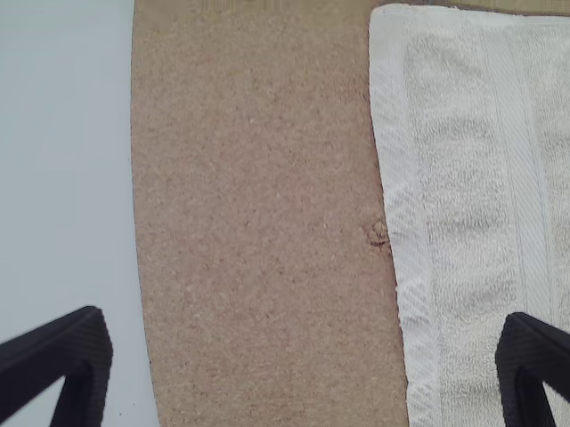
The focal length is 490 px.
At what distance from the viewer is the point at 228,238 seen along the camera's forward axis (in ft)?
0.772

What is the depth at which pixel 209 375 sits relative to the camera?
0.758ft

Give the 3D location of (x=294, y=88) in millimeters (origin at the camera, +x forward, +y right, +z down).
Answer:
(239, -6, -67)

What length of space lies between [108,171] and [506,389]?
220 millimetres

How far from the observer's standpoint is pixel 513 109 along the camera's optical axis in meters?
0.234

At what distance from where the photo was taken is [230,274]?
0.234 metres

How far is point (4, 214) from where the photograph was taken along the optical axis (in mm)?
243

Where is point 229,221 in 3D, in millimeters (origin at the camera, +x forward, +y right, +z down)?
(236, -38, -1)

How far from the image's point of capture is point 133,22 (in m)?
0.247

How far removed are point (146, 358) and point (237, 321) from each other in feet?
0.180

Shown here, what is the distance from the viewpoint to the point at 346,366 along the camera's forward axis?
23.0 cm

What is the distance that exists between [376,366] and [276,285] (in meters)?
0.063

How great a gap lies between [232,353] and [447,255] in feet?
0.379

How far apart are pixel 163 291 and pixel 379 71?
0.155 m

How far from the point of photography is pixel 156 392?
9.11 inches

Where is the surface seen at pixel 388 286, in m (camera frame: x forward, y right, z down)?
(0.232, 0.039, 0.030)

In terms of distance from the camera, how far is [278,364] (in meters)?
0.230
